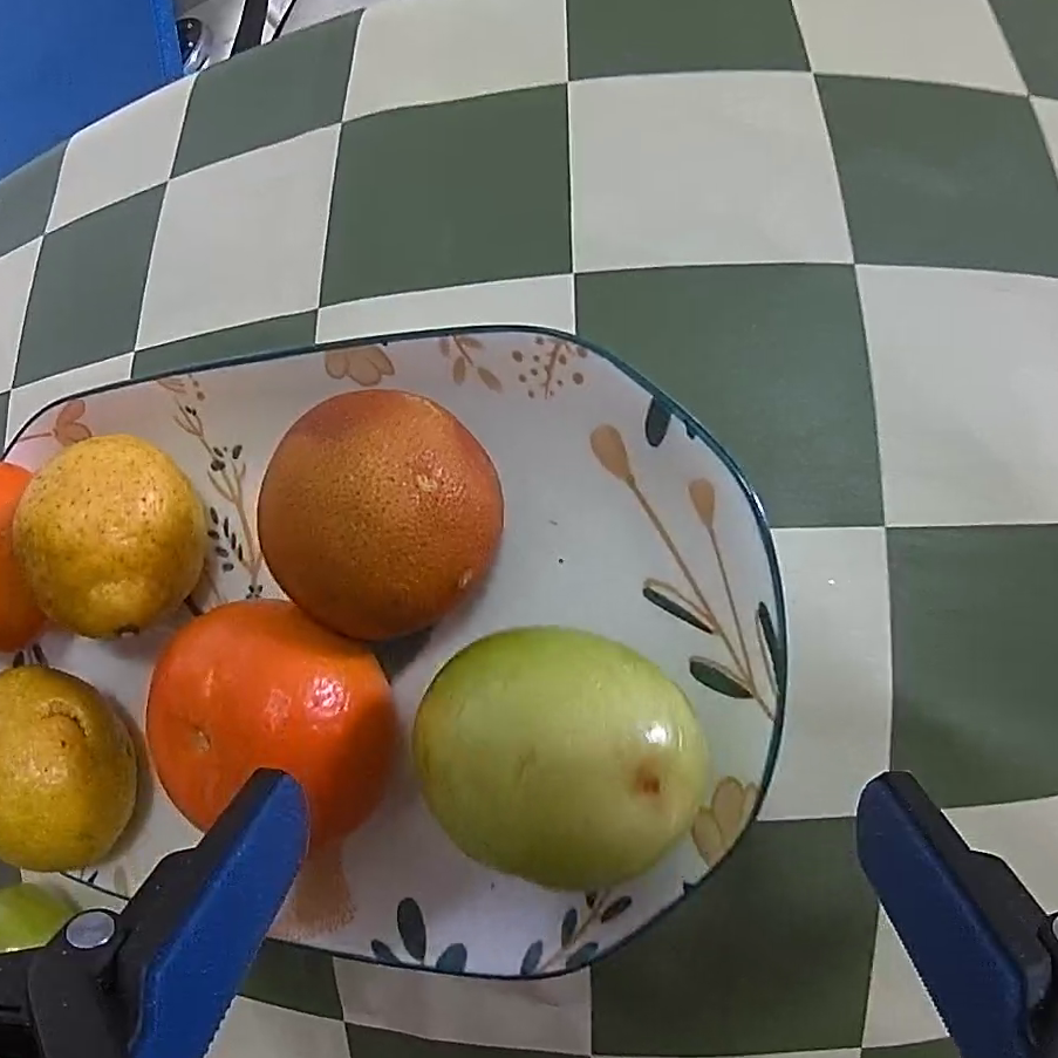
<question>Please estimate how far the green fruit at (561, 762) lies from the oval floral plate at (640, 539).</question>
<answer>6.6 centimetres</answer>
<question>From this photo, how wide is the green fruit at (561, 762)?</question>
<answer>5.5 centimetres</answer>
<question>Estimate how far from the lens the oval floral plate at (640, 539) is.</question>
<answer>17.0 centimetres</answer>
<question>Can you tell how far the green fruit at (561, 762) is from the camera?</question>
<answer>12.2 centimetres</answer>
